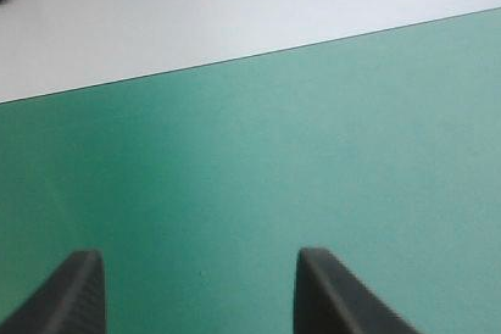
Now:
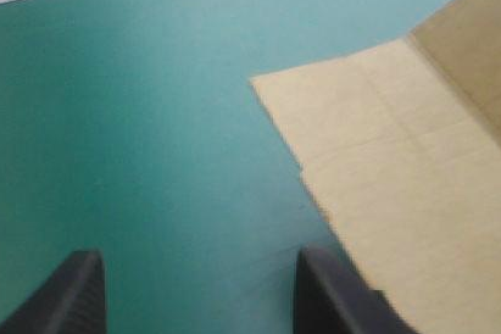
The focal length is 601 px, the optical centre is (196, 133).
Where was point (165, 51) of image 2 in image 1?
[269, 138]
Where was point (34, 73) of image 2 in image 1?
[144, 153]
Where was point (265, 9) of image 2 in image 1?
[365, 101]
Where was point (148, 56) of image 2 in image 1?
[252, 142]
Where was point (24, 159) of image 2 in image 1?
[139, 238]
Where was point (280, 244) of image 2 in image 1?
out of view
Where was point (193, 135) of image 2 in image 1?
[302, 226]
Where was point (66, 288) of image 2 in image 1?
on the gripper
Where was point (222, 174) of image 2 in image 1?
hidden
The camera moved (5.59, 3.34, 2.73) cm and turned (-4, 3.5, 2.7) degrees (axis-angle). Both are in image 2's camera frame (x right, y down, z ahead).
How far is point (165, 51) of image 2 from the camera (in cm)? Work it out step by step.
In image 1: (269, 138)
Lens distortion: small
Without the rotation = (269, 138) rotated by (4, -3.5, -2.7) degrees = (231, 94)
Disparity in x = 231 - 165 = 66 px
Pixels from centre = 231 - 196 = 35 px
Depth = (focal length × move right - pixels from centre × move ahead) / disparity = (601 × 5.59 - 35 × 2.73) / 66 = (3359.59 - 95.55) / 66 = 3264.04 / 66 = 49.5 cm
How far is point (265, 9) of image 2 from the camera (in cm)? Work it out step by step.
In image 1: (365, 101)
Lens distortion: small
Without the rotation = (365, 101) rotated by (4, -3.5, -2.7) degrees = (324, 52)
Disparity in x = 324 - 265 = 59 px
Pixels from centre = 324 - 196 = 128 px
Depth = (focal length × move right - pixels from centre × move ahead) / disparity = (601 × 5.59 - 128 × 2.73) / 59 = (3359.59 - 349.44) / 59 = 3010.15 / 59 = 51.0 cm
